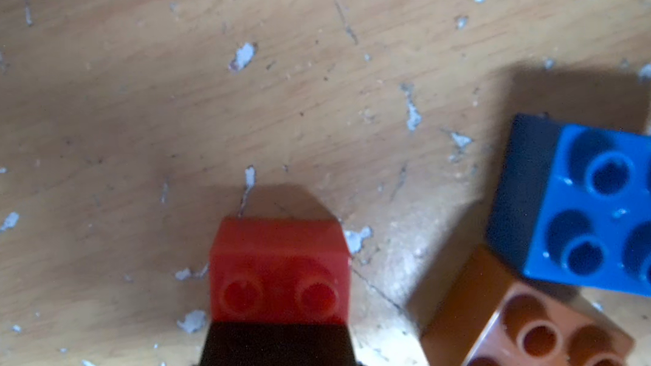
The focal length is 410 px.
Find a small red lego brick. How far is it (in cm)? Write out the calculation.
Pixel: (281, 276)
Edge pixels: (210, 269), (349, 273)
Apparent size = √((349 - 210)² + (273 - 269)²) = 139 px
Physical size ≈ 3.1 cm
Depth = focal length · physical size / apparent size = 410 · 3.1 / 139 = 9.1 cm
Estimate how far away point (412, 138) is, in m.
0.101
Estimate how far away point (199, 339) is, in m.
0.115
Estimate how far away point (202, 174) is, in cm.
10.5
